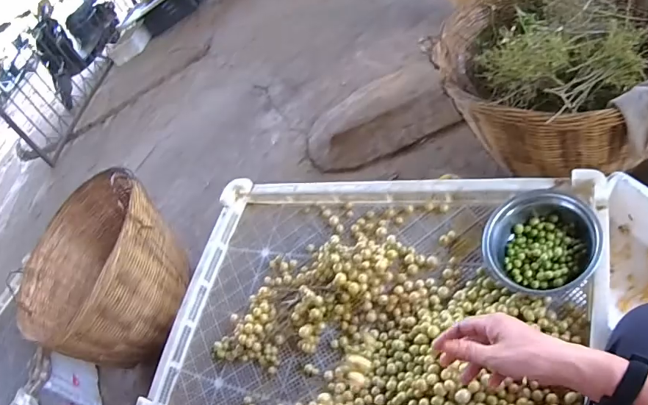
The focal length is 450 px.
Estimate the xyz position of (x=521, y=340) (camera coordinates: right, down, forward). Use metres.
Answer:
(0.178, 0.128, 0.373)

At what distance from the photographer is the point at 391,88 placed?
155.3 centimetres

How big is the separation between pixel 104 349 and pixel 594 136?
4.276 ft

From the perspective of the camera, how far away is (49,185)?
2.996 m

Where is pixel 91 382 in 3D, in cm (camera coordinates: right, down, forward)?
(-91.9, 66.1, 146.6)

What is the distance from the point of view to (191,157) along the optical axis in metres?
1.988

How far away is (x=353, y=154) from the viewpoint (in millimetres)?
1431

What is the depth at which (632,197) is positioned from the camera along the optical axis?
808 millimetres

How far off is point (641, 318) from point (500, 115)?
464 mm

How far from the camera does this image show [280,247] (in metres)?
0.934

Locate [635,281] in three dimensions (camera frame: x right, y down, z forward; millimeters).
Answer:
(668, 174, 802)

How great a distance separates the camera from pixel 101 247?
1564 mm

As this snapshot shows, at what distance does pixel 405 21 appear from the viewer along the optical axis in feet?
6.340

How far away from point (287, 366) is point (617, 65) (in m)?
0.815

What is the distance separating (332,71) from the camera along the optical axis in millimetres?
1886
